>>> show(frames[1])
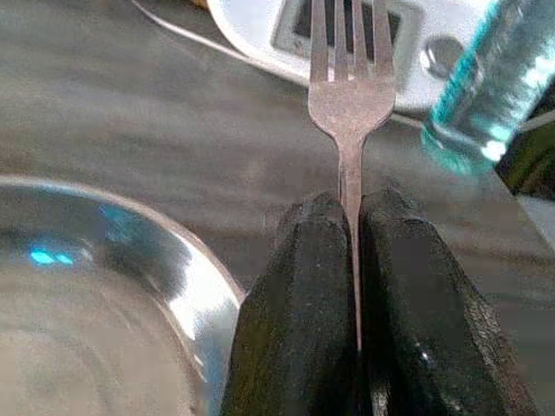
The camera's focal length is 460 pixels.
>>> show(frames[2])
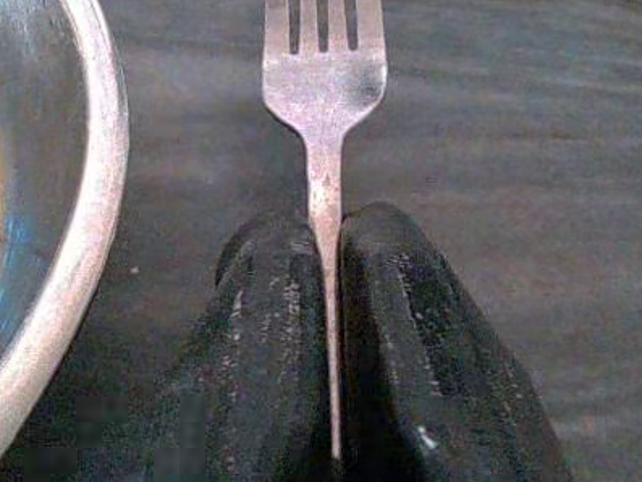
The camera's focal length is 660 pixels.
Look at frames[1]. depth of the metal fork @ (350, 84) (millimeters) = 122
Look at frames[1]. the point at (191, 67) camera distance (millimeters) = 387
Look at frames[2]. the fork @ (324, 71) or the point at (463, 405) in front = point at (463, 405)
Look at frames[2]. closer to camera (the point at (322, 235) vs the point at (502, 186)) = point at (322, 235)
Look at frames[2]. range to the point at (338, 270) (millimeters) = 90
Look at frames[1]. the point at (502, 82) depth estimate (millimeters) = 340
